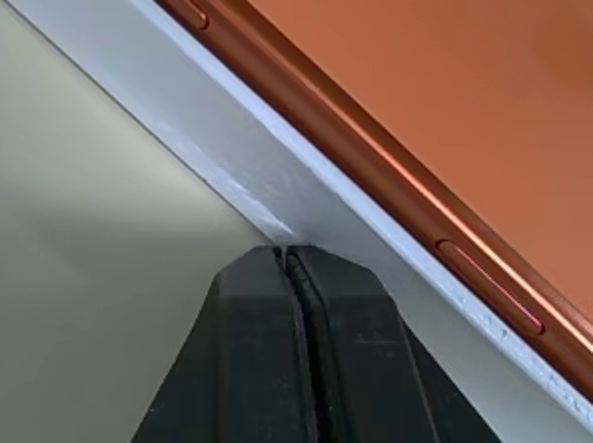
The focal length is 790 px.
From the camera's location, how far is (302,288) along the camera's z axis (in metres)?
0.083

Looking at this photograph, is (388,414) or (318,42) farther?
(318,42)

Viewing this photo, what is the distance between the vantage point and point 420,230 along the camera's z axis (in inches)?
3.64

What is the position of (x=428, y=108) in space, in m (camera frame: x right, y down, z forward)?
(0.015, -0.013, 0.094)

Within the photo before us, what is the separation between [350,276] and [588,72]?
49mm

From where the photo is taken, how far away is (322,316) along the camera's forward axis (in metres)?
0.076

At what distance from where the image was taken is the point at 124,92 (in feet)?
0.324

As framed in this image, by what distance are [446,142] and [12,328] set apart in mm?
56

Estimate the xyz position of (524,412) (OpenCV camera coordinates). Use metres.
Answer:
(0.027, 0.023, 0.097)

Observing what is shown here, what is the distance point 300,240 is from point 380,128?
0.72 inches

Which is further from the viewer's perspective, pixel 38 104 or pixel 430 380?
pixel 38 104

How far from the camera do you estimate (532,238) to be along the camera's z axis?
95 millimetres

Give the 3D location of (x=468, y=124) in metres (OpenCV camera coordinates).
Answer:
(0.020, -0.012, 0.096)

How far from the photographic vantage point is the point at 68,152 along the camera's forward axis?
0.100 metres

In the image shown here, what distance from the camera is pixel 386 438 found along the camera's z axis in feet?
0.204

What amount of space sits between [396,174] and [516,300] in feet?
0.065

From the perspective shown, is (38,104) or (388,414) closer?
(388,414)

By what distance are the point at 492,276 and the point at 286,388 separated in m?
0.036

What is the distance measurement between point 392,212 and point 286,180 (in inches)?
0.50

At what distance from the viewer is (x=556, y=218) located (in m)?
0.098

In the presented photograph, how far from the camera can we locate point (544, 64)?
0.349ft
